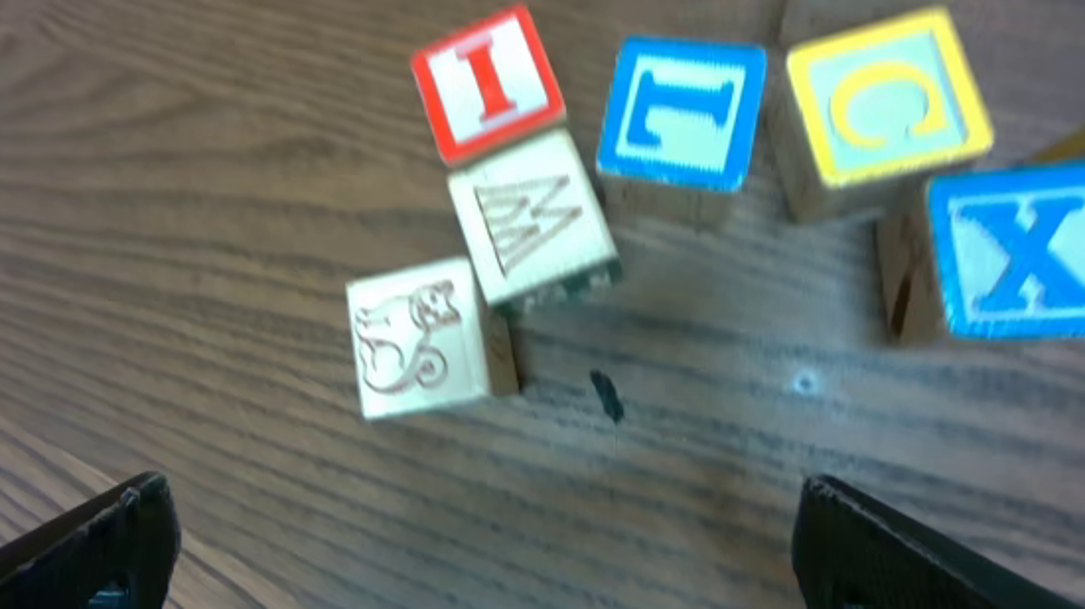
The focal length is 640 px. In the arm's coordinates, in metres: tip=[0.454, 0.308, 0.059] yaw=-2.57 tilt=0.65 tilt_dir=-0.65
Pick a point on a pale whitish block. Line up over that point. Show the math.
Pale whitish block: pixel (433, 349)
Where the gripper would land: (549, 462)
Offset right in the image ≈ -0.020 m
Offset up in the image ≈ 0.026 m
Image right, in the arm's axes = (cos(yaw), sin(yaw)) = (cos(-2.57), sin(-2.57)) = (-0.841, -0.541)
Image up, in the arm's axes = (-sin(yaw), cos(yaw)) = (0.541, -0.841)
Move = offset right · image right + offset up · image up = -0.020 · (-0.841, -0.541) + 0.026 · (0.541, -0.841) = (0.031, -0.011) m
Goal = tip + move = (0.454, 0.308) + (0.031, -0.011) = (0.485, 0.297) m
Length of the move = √(0.031² + (-0.011)²) = 0.033 m
Lined up already (within 0.02 m)? 0.033 ≥ 0.02, so no
